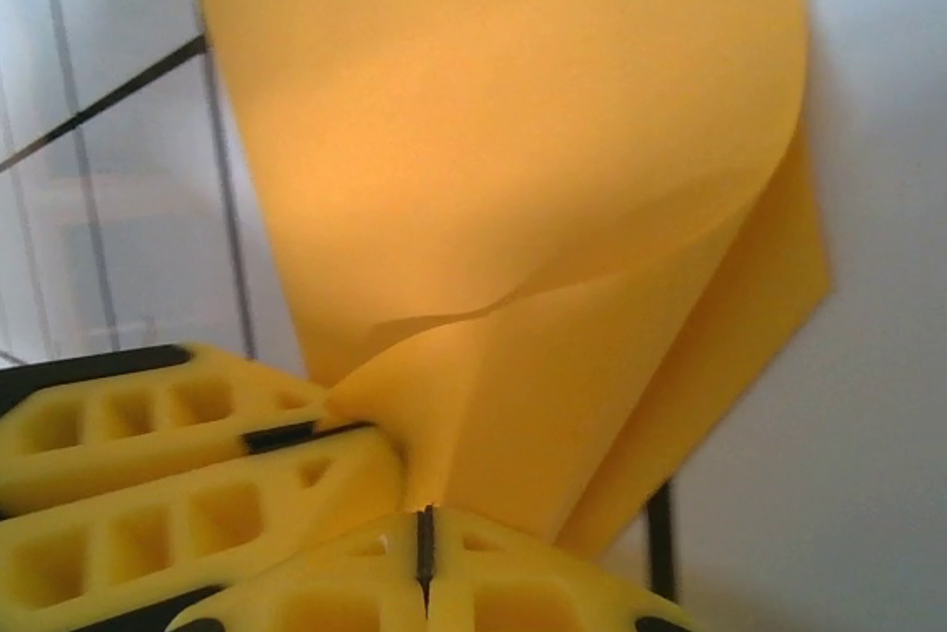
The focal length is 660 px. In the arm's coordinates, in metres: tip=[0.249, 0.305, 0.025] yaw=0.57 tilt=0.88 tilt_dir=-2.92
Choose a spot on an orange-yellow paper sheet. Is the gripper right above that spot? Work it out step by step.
Orange-yellow paper sheet: at (518, 109)
Where the gripper would land: (485, 518)
Error right in the image ≈ 0.006 m
Error up in the image ≈ 0.060 m
Image right, in the arm's axes = (cos(yaw), sin(yaw)) = (cos(0.57), sin(0.57)) = (0.842, 0.540)
Image up, in the arm's axes = (-sin(yaw), cos(yaw)) = (-0.540, 0.842)
Move = error right × image right + error up × image up = 0.006 × (0.842, 0.540) + 0.060 × (-0.540, 0.842) = (-0.027, 0.054) m
Target = tip + move = (0.249, 0.305) + (-0.027, 0.054) = (0.222, 0.359) m
Length of the move = √((-0.027)² + 0.054²) = 0.060 m
Lined up (within 0.02 m)? 0.060 ≥ 0.02, so no
